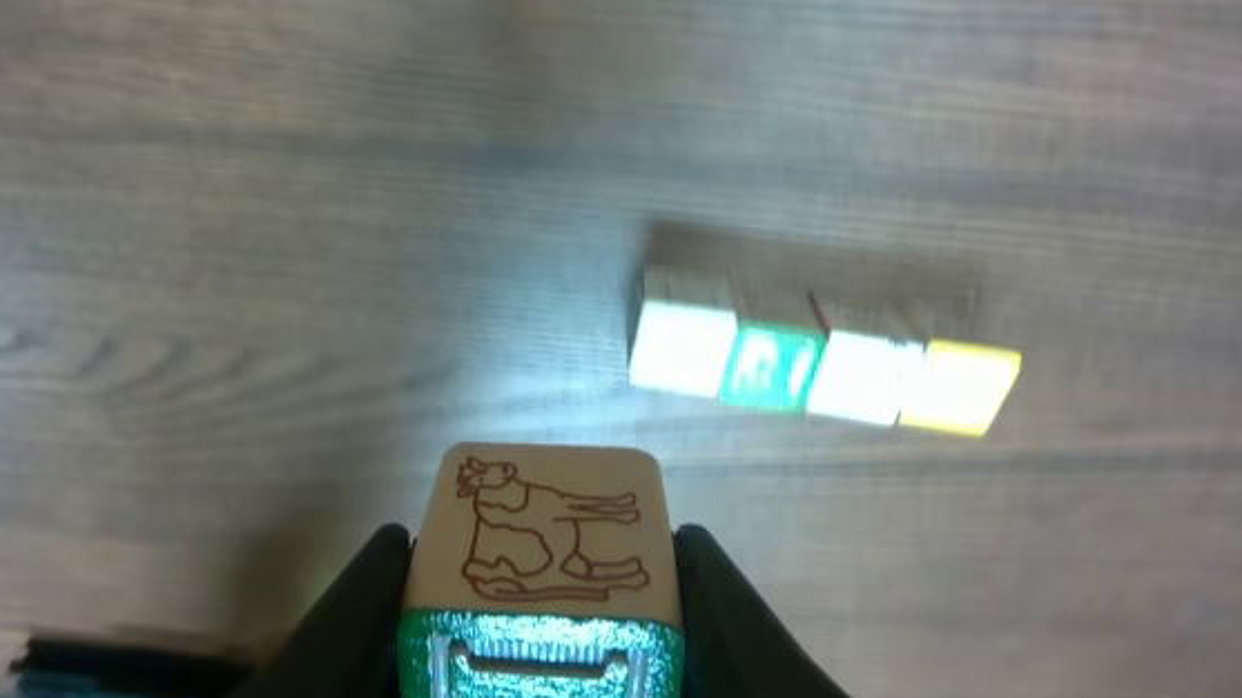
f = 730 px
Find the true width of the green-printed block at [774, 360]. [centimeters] Around 3 cm
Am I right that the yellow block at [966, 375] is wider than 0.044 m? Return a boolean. False
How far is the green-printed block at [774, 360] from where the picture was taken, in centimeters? Around 24 cm
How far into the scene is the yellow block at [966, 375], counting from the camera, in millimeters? Around 231 mm
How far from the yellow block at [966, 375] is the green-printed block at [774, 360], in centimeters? Around 6 cm
